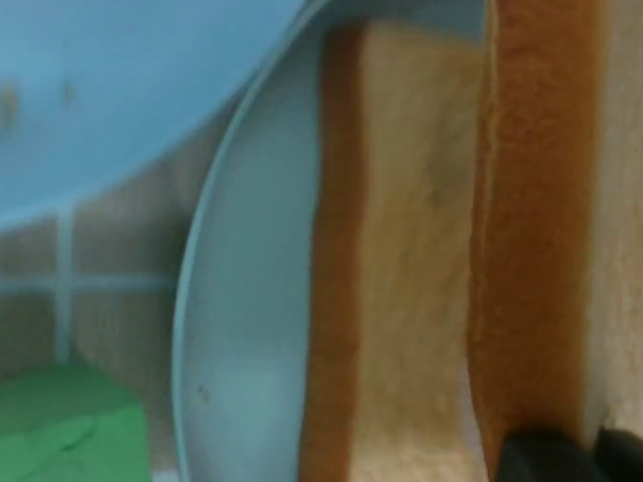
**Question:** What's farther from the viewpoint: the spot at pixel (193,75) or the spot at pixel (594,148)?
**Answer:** spot at pixel (193,75)

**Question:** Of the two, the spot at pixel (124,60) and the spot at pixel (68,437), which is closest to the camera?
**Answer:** spot at pixel (68,437)

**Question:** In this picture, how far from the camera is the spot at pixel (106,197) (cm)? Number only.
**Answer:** 16.3

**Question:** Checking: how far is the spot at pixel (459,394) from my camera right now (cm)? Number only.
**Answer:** 18.4

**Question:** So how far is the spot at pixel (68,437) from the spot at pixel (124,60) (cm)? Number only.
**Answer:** 7.2

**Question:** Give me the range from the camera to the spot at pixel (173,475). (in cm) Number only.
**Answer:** 17.1

